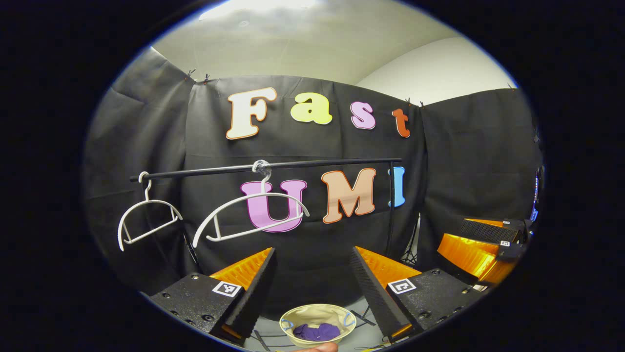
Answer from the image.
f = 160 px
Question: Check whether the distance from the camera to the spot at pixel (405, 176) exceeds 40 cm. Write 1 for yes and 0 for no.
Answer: 1

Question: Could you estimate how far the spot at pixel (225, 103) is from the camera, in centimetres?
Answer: 65.8

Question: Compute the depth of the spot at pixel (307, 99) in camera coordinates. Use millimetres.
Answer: 769

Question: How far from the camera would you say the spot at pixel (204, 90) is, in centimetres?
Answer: 62.3

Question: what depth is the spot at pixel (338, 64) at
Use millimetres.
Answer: 1475

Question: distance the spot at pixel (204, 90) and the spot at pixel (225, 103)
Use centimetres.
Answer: 22.7

